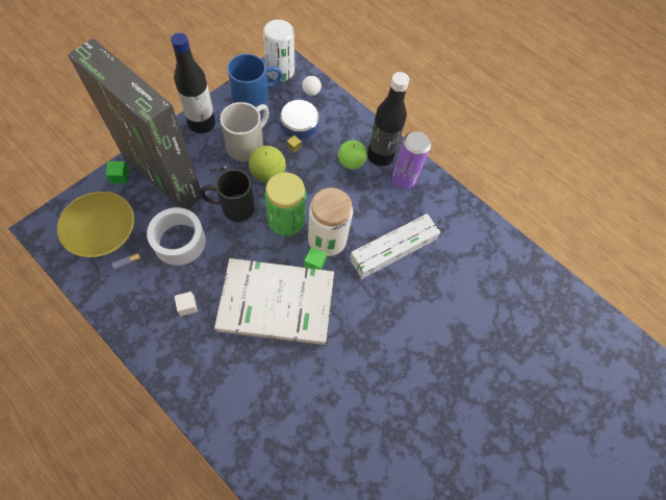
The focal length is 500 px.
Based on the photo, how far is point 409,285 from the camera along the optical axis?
3.172 feet

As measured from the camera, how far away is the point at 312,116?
1.08m

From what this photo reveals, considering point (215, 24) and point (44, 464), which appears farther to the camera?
point (215, 24)

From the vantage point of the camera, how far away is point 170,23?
221.6 cm

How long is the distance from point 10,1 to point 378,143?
213.0cm

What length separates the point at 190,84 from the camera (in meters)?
0.95

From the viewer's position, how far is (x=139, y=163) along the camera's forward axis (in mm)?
968

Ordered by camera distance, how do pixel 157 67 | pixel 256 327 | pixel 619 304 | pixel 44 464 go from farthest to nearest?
pixel 157 67, pixel 619 304, pixel 44 464, pixel 256 327

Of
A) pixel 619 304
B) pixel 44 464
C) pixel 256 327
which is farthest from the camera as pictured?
pixel 619 304

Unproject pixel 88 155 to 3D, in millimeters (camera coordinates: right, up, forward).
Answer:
(-938, 362, 1907)

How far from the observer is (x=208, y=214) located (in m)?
1.00

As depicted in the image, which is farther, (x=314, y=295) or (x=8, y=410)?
(x=8, y=410)

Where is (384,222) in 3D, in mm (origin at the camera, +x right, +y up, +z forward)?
(106, 57, 1021)

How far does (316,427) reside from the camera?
848mm

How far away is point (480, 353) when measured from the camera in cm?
92.1

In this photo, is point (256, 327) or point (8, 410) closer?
point (256, 327)

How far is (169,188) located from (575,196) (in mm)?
1655

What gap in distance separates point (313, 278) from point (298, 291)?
3.9 centimetres

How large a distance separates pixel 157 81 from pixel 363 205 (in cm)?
144.9

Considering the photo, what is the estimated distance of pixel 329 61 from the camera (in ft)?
7.17

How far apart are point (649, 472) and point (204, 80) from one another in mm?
1075

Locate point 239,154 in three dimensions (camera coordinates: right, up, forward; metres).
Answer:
(-0.194, 0.199, 1.035)

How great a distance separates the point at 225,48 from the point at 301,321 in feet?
5.51
